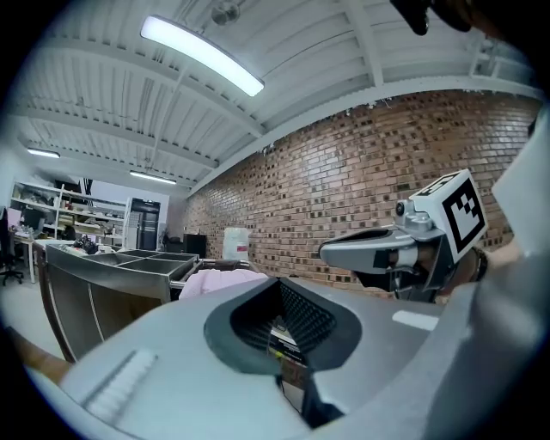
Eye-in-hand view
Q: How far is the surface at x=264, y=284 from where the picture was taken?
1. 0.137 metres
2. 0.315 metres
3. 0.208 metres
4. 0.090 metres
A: 4
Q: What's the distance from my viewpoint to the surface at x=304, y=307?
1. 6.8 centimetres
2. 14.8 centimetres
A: 1
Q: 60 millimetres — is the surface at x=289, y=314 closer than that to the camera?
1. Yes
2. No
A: 2
